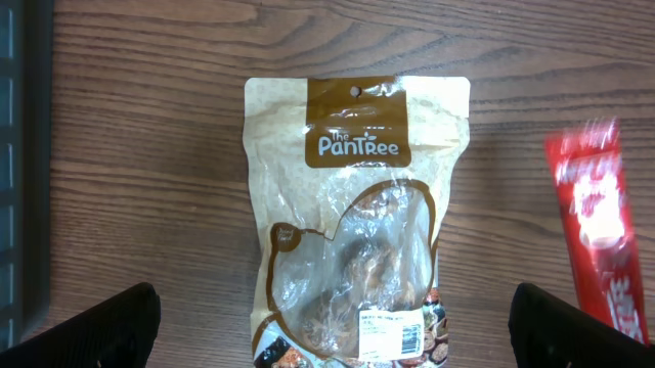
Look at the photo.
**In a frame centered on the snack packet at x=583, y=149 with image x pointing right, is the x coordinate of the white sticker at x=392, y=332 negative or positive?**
negative

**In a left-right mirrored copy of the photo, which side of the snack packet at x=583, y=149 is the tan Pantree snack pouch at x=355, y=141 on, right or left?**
right

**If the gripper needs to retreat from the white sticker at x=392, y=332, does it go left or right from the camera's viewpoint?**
left

